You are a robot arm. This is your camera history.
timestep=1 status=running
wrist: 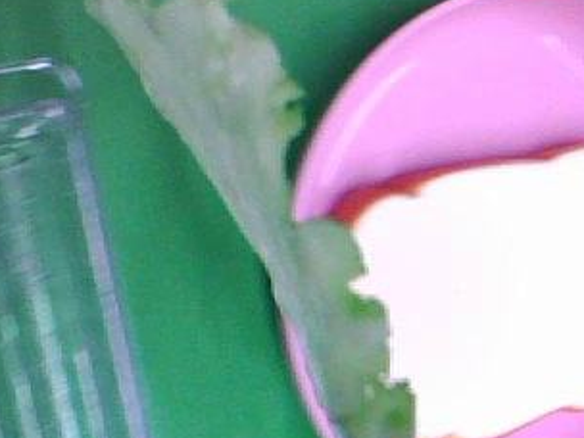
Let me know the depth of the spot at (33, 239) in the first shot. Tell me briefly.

31.0 cm, roughly.

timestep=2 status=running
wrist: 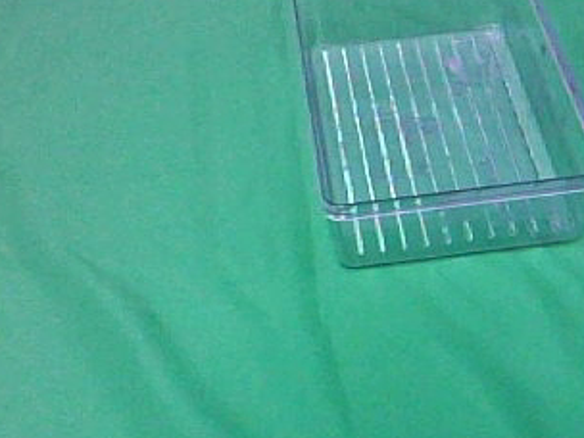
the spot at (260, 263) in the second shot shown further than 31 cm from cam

Yes

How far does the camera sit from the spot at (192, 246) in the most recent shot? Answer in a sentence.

Its depth is about 47.4 cm.

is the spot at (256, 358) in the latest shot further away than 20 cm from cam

Yes

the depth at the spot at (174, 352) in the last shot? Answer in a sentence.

Its depth is about 43.2 cm.

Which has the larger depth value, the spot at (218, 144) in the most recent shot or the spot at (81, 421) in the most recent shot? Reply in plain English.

The spot at (218, 144) in the most recent shot, by depth.

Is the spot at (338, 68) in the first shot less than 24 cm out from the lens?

No

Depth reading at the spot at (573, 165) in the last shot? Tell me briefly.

Looks like 46.1 cm.

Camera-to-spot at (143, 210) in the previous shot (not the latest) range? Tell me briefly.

About 32.4 cm from the camera.

